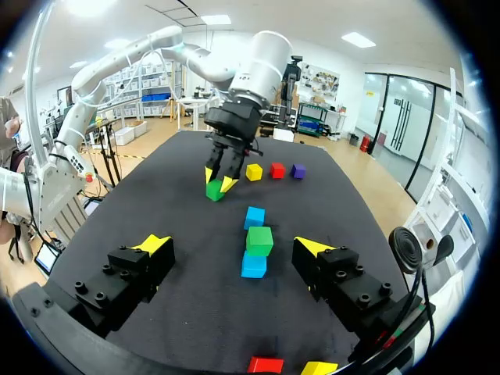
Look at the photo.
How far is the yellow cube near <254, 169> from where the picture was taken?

Roughly 409mm.

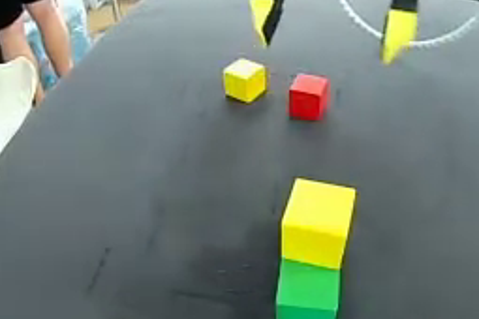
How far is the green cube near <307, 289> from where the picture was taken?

Roughly 193mm.

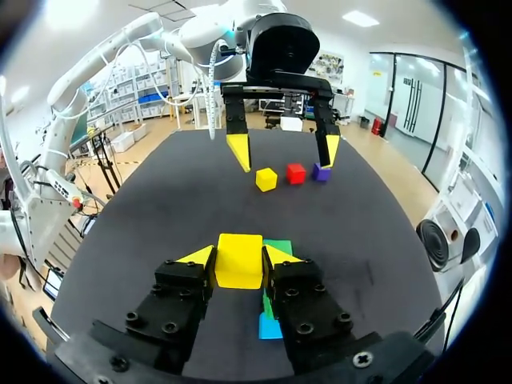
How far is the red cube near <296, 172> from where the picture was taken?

Roughly 329mm.

